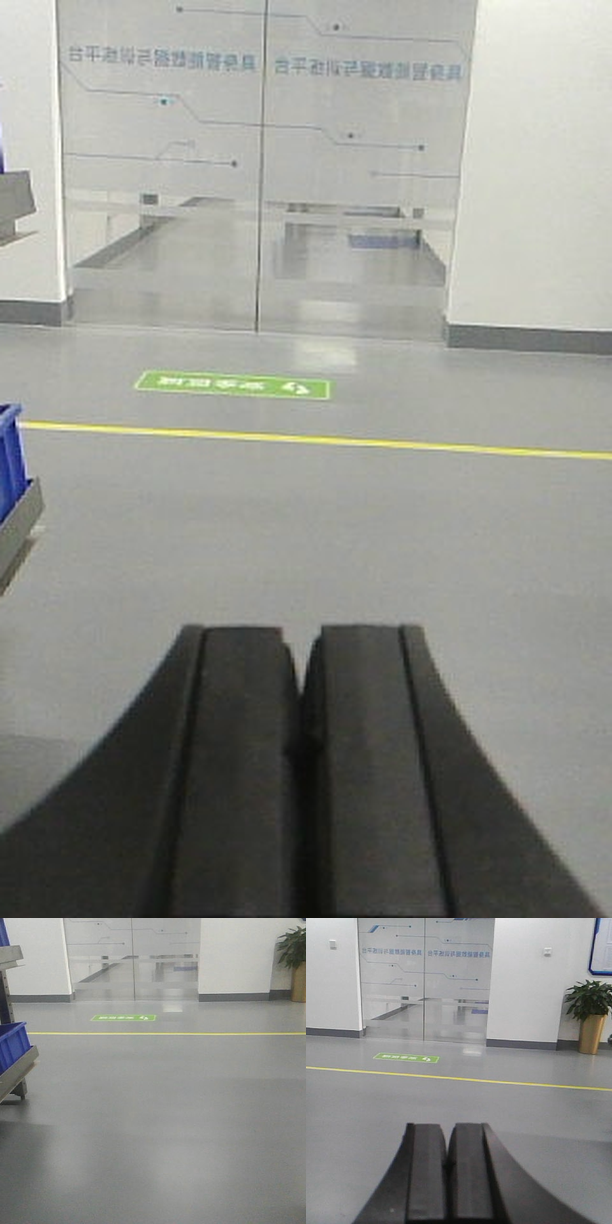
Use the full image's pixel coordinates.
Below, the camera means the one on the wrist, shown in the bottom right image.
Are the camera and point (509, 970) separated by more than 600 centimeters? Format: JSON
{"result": false}
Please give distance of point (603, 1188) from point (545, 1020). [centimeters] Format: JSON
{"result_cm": 295.9}
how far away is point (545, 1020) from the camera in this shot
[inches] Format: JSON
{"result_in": 167.6}
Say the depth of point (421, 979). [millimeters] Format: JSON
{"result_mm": 4305}
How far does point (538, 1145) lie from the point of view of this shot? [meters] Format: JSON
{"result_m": 1.972}
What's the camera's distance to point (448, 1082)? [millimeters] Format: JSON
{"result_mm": 2946}
